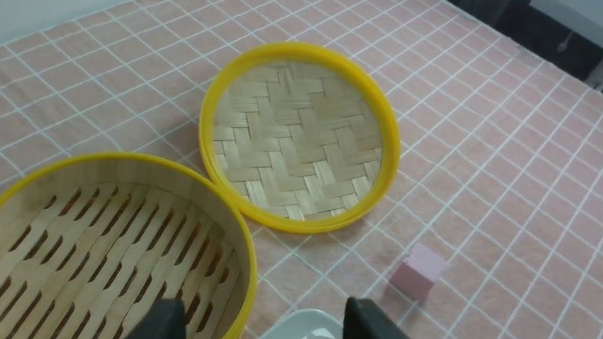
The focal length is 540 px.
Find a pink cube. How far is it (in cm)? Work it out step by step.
Pixel: (416, 275)
Edges: (404, 292), (432, 251)
Size in the image = sqrt((432 - 404)^2 + (292 - 251)^2) = 50 px
Real size ≈ 4.9 cm
Distance from the camera = focal length * real size / size in the image = 540 * 4.9 / 50 = 52.9 cm
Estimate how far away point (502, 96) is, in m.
0.807
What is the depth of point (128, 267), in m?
0.466
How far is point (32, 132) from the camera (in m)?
0.574
